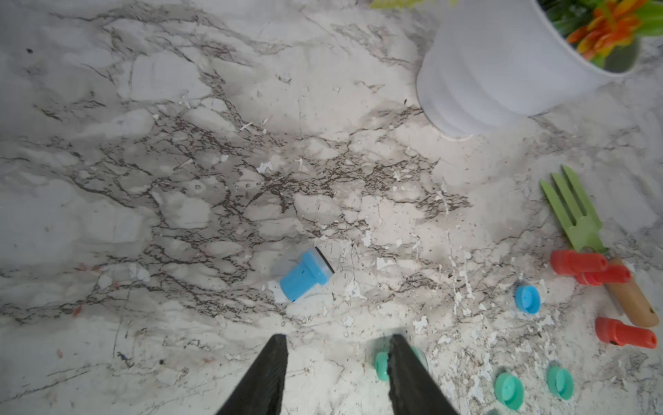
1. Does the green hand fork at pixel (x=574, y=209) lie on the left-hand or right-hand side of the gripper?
right
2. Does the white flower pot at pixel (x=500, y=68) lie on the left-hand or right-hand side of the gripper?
right
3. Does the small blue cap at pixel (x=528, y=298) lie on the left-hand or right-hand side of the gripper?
right
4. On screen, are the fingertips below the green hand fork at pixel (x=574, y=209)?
yes
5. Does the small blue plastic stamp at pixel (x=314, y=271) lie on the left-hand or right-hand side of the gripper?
left
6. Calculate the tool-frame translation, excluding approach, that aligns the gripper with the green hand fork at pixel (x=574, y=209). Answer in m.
0.295 to the right / 0.039 down
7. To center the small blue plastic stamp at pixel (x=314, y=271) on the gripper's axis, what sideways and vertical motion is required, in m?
0.014 to the left / 0.021 down
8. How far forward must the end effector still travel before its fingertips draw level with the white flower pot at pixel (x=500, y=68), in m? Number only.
0.121
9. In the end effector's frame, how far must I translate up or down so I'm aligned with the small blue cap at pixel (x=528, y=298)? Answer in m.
0.096 down
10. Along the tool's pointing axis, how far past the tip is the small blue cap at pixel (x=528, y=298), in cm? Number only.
11.4
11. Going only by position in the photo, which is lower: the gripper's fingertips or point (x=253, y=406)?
point (x=253, y=406)
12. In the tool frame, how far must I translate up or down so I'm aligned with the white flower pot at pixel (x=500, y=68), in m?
0.098 up
